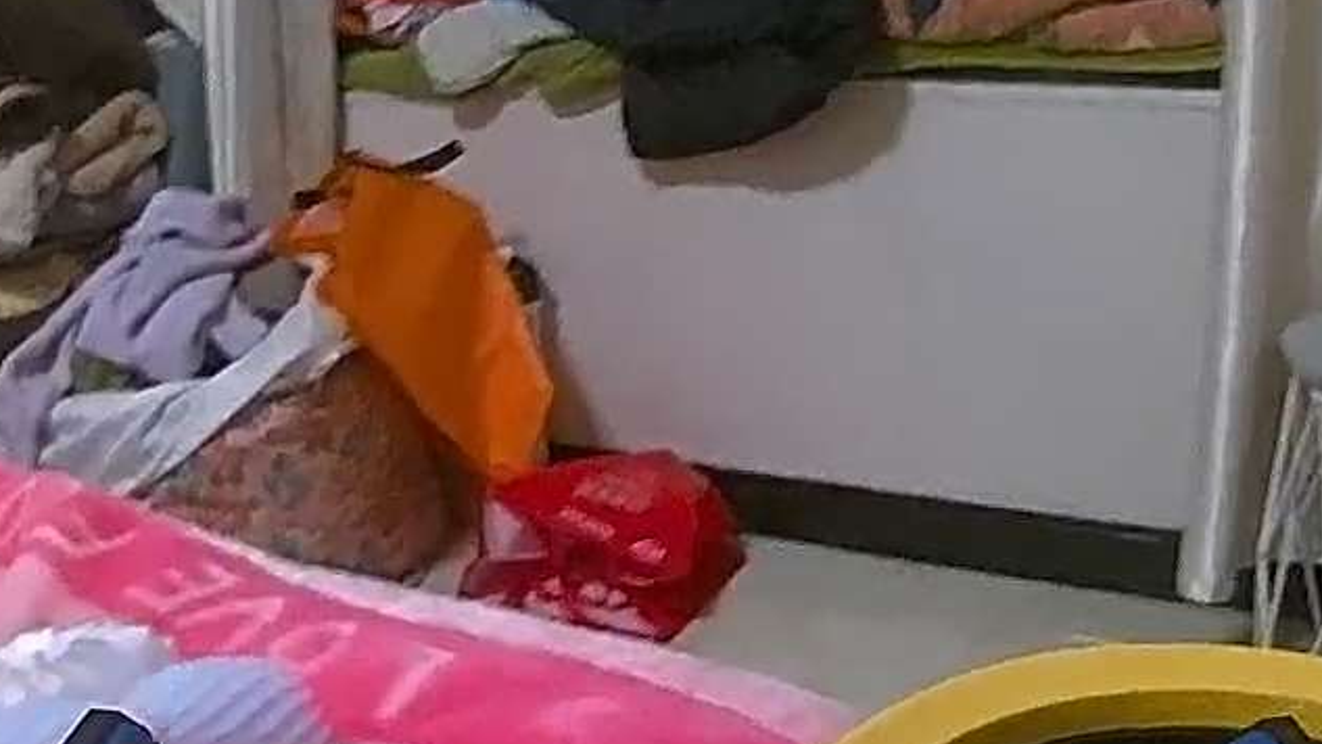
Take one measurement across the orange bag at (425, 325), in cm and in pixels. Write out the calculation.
Actual size ≈ 23.7 cm
Endpoints: (378, 365), (509, 255)
Size in the image = √((509 − 378)² + (365 − 255)²) = 171 px
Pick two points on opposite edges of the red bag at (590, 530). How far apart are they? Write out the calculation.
Actual size ≈ 35.0 cm
Endpoints: (486, 504), (740, 568)
Size in the image = √((740 − 486)² + (568 − 504)²) = 262 px
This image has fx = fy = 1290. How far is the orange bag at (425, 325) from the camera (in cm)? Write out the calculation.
Depth = focal length × actual size ÷ size in the image = 1290 × 23.7 ÷ 171 = 178.8 cm
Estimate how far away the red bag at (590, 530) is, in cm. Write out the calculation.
Depth = focal length × actual size ÷ size in the image = 1290 × 35.0 ÷ 262 = 172.3 cm
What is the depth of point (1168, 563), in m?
1.555
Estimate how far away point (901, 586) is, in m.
1.689
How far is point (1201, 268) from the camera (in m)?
1.437
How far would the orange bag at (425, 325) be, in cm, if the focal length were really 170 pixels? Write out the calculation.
Depth = focal length × actual size ÷ size in the image = 170 × 23.7 ÷ 171 = 23.6 cm
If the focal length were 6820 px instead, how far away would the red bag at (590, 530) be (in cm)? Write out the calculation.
Depth = focal length × actual size ÷ size in the image = 6820 × 35.0 ÷ 262 = 911.1 cm
